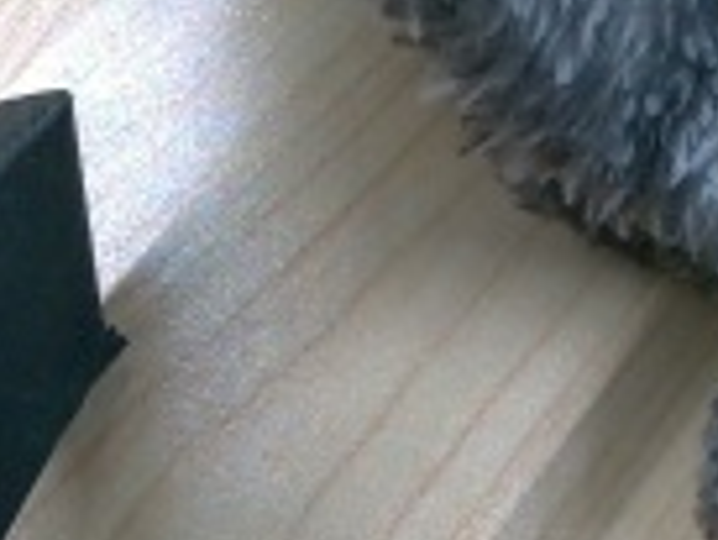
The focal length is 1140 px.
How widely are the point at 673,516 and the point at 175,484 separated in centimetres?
4.2

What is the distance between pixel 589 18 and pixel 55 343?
4.3 centimetres

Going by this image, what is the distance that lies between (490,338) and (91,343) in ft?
0.114

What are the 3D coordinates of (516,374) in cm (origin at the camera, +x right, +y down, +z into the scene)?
(1.4, 0.9, 10.1)

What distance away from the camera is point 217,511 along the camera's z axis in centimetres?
9.7

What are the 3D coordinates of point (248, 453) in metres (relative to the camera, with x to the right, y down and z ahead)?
(-0.009, 0.015, 0.099)

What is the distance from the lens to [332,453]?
0.324ft

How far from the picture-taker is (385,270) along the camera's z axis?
0.105 meters

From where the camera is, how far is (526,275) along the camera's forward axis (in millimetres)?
104

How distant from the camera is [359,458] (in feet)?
0.323

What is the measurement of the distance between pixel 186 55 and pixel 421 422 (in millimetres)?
43

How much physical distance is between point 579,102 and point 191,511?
5.0 centimetres

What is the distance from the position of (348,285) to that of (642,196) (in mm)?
33

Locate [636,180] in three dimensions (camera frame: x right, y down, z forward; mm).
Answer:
(19, -6, 77)

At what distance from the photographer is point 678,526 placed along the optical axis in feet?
0.315

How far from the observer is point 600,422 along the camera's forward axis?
99mm

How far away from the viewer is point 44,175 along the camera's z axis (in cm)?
7.8

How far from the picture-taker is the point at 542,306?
10.3 centimetres
